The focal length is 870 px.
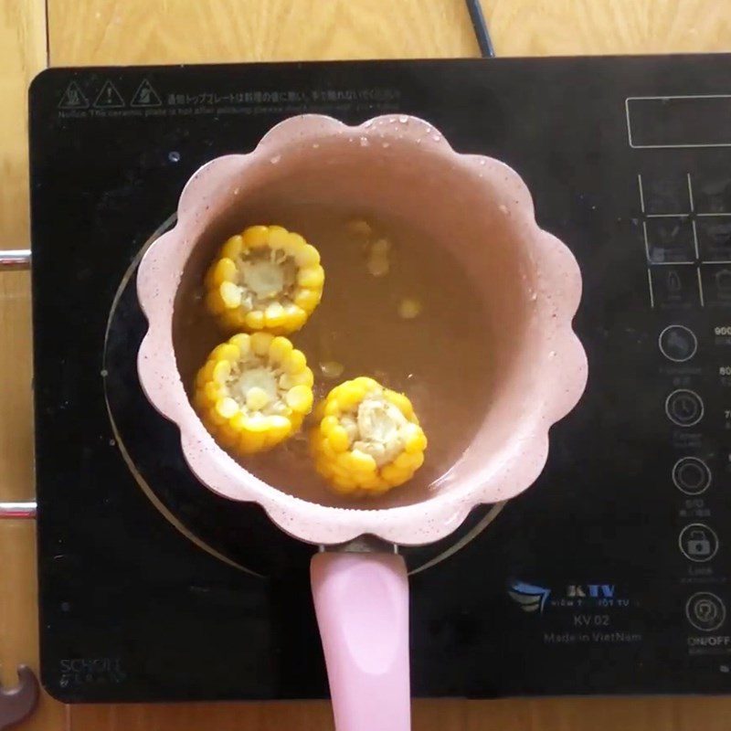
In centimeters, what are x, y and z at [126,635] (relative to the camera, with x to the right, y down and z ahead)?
(-14, 16, 51)

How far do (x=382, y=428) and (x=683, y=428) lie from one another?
196 millimetres

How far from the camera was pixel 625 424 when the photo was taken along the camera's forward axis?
54 cm

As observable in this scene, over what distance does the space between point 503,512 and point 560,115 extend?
0.86ft

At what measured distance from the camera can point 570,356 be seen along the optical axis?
0.44 meters

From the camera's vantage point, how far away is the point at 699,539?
1.75ft

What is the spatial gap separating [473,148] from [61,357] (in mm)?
295

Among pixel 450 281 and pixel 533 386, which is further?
pixel 450 281

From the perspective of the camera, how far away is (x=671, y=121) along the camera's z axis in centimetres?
58

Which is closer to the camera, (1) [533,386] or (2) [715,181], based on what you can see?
(1) [533,386]

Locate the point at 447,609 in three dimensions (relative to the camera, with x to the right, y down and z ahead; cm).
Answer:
(5, 15, 52)

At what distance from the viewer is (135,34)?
603 mm

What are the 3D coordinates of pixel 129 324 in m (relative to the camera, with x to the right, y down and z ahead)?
(-0.15, -0.03, 0.54)

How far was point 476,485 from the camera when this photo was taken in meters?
0.43

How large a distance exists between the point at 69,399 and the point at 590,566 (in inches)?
13.2

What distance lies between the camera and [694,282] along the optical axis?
555 millimetres

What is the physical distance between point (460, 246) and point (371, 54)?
0.17 m

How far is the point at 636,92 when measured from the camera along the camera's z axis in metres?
0.58

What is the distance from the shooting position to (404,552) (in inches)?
20.5

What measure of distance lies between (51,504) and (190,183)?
0.22 m
